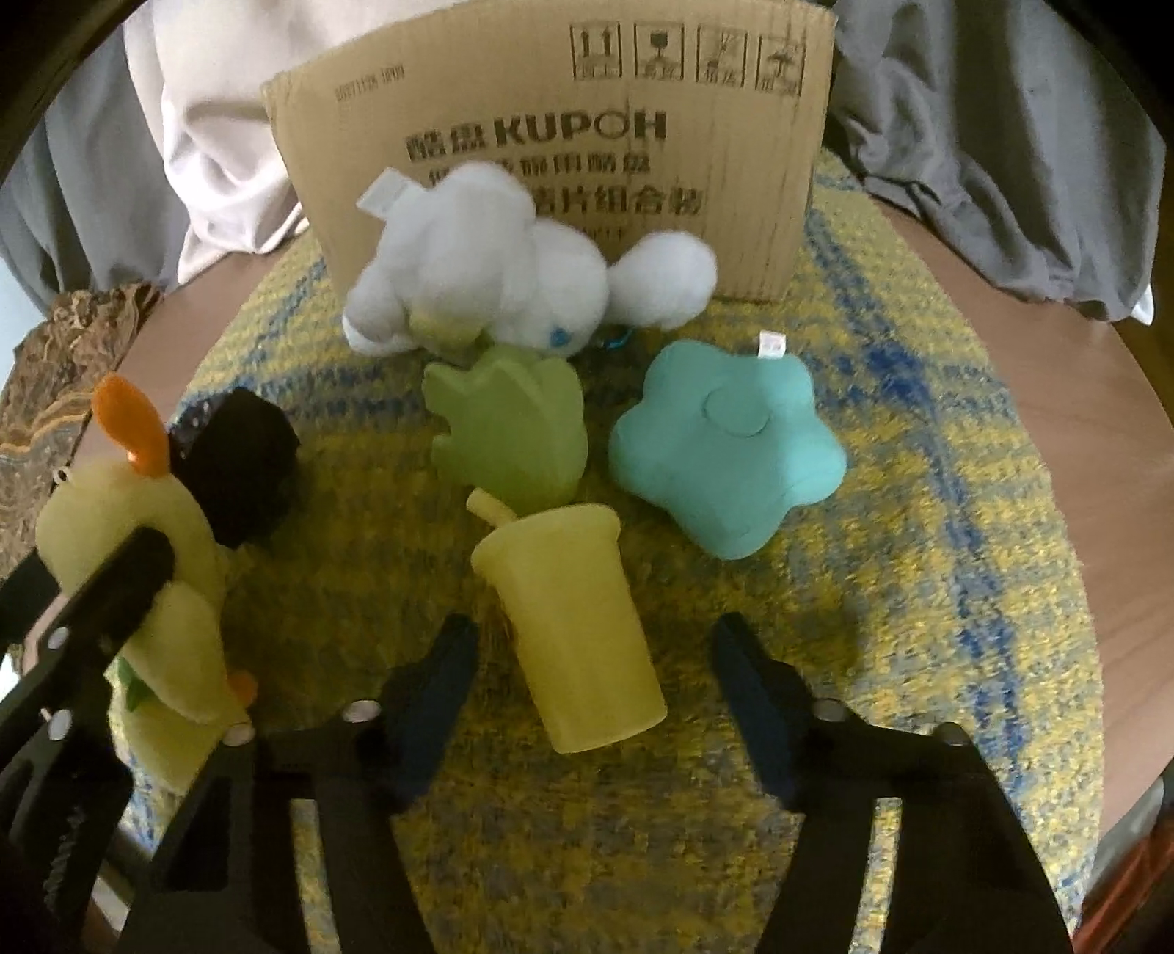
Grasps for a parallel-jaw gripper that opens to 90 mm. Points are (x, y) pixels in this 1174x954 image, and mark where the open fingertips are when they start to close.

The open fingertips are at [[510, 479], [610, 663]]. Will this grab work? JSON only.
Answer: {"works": false, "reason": "finger_hits_object"}

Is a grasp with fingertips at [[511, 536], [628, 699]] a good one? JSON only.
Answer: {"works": false, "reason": "finger_hits_object"}

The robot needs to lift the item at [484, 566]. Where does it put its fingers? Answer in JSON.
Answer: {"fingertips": [[486, 671], [678, 619]]}

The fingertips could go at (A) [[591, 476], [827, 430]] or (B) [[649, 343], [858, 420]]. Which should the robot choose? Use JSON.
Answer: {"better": "A", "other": "slips"}

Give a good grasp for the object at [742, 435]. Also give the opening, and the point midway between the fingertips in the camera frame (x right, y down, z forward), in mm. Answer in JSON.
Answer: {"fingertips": [[594, 460], [849, 489]], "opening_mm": 90, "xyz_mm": [44, -10, 146]}

